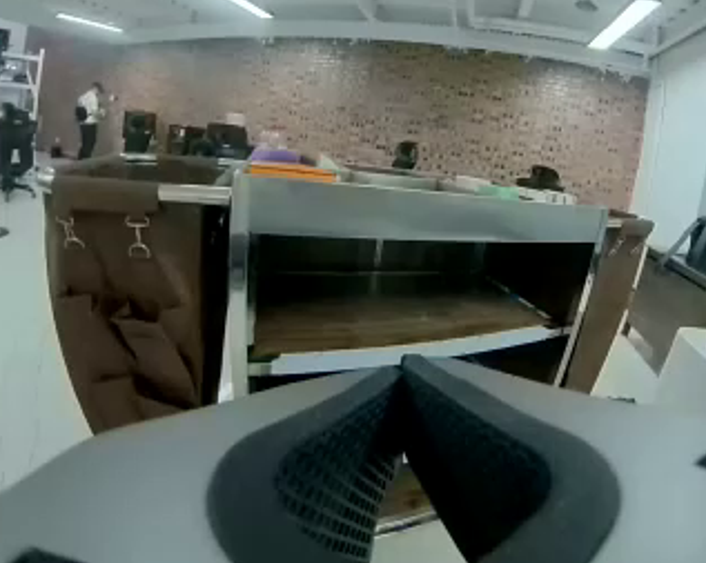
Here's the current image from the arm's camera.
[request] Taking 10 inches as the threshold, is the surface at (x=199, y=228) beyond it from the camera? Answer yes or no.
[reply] yes
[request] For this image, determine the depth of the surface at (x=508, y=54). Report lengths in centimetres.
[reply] approx. 298.0 centimetres
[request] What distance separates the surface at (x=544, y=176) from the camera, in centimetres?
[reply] approx. 245.2 centimetres
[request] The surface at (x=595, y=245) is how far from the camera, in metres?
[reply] approx. 0.642 metres
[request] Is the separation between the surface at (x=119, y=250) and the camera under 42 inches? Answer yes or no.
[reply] yes
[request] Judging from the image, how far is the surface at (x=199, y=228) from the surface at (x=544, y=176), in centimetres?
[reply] approx. 281.4 centimetres
